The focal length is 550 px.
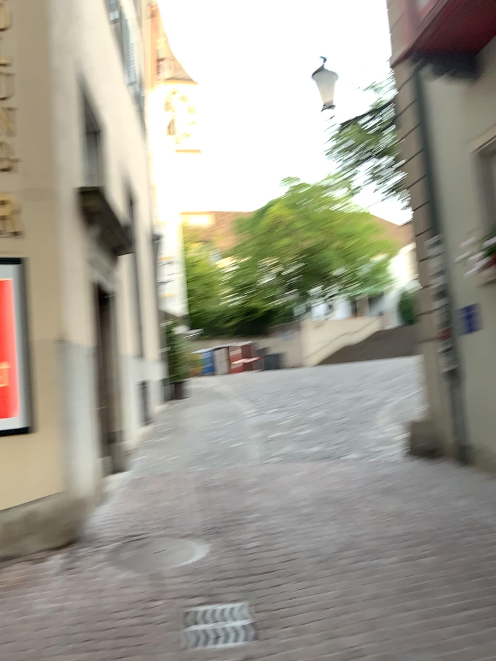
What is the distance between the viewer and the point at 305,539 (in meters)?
4.27

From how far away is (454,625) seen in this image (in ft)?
9.53

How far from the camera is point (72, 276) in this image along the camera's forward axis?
482cm

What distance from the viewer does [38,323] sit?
4.71 meters

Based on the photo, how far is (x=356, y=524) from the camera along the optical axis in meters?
4.48

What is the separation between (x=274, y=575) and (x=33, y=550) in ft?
6.37

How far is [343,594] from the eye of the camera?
338 centimetres

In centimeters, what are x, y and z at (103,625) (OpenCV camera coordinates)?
(-84, 170, 319)

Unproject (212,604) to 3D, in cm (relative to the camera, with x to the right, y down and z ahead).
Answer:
(-23, 169, 341)

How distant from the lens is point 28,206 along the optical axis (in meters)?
4.78

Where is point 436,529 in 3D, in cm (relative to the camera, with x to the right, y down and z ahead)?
(143, 153, 422)

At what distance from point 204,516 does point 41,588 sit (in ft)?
5.24

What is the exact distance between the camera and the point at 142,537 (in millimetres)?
4543

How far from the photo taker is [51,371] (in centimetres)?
472
